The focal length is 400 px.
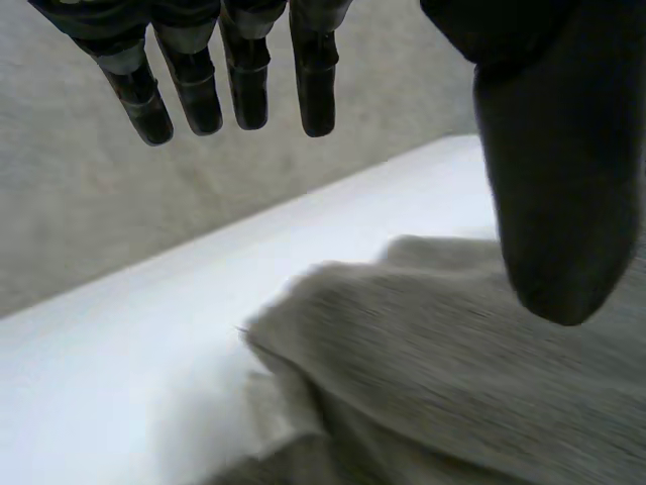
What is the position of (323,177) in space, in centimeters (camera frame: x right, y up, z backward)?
(-0.1, 14.1, -81.8)

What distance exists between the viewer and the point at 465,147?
868 millimetres

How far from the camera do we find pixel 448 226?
0.547 meters

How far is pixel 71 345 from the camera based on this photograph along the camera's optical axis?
1.450 ft

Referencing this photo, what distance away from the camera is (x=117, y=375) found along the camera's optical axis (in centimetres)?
36.6

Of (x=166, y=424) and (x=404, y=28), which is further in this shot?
(x=404, y=28)

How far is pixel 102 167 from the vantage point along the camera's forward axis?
2.011ft

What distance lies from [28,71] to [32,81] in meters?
0.013

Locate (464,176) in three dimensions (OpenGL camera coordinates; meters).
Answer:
(0.250, 0.124, -0.703)

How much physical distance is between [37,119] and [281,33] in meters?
0.419

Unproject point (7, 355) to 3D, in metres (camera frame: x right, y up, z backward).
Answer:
(-0.370, -0.128, -0.460)

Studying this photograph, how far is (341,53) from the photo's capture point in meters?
0.783

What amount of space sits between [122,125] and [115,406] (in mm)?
457

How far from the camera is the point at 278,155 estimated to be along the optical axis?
759 mm

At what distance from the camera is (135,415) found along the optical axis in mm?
312

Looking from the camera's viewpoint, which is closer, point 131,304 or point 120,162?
point 131,304

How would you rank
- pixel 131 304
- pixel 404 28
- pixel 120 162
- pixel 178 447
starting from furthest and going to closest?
pixel 404 28, pixel 120 162, pixel 131 304, pixel 178 447

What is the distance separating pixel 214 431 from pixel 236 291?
20.3cm

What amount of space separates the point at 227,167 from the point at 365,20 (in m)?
0.417

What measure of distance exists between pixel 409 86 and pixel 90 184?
2.209 feet

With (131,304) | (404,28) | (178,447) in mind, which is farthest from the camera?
(404,28)

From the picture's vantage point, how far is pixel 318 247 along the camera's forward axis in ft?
1.794
